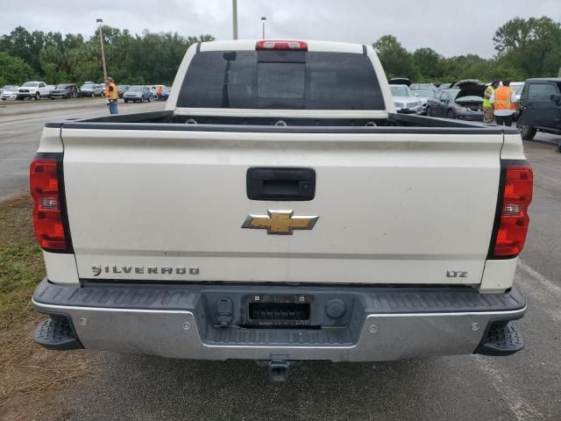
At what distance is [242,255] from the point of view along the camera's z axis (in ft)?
7.68

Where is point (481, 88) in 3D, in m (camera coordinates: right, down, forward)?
(9.11, -5.54, 20.92)

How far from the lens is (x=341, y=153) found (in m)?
2.24

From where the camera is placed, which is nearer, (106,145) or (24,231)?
(106,145)

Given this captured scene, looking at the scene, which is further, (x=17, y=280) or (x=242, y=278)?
(x=17, y=280)

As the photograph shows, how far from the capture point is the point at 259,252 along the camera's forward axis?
91.5 inches

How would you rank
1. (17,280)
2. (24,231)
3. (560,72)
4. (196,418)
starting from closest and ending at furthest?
1. (196,418)
2. (17,280)
3. (24,231)
4. (560,72)

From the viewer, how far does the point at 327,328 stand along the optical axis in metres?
2.46

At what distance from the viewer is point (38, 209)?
2299 millimetres

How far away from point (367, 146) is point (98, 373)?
95.9 inches

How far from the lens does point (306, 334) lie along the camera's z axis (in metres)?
2.41

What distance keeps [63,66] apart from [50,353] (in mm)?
83138

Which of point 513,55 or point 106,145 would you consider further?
point 513,55

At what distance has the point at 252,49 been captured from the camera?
420 cm

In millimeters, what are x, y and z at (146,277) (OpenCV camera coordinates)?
(-694, 348, 2398)

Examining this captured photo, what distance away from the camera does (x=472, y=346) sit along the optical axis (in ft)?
7.80

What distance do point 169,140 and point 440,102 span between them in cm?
2046

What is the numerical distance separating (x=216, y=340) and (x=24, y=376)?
170 centimetres

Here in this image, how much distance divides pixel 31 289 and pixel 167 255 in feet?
8.84

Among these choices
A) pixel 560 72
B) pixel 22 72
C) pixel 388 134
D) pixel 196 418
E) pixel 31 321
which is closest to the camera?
pixel 388 134

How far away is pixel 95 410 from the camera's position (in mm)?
2844

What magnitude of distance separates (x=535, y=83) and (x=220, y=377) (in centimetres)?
1594

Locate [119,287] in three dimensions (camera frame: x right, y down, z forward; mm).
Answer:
(-839, 400, 2410)
